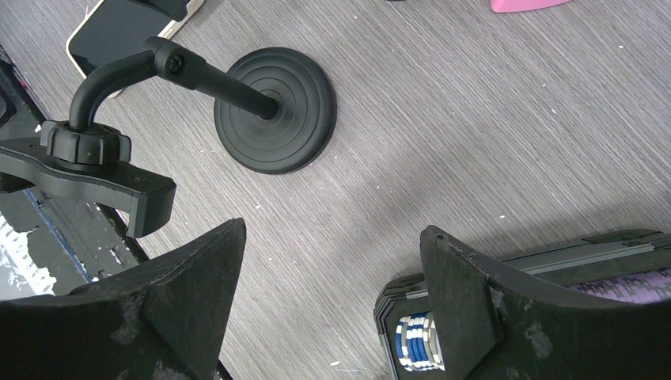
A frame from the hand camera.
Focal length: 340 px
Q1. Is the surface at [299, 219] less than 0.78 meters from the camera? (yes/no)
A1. Yes

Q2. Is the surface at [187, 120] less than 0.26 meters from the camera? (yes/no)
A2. No

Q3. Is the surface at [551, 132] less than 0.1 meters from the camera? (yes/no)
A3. No

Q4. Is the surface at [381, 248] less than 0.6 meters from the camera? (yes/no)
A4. Yes

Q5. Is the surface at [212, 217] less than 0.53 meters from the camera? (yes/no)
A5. Yes

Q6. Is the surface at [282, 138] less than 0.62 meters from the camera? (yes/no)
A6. Yes

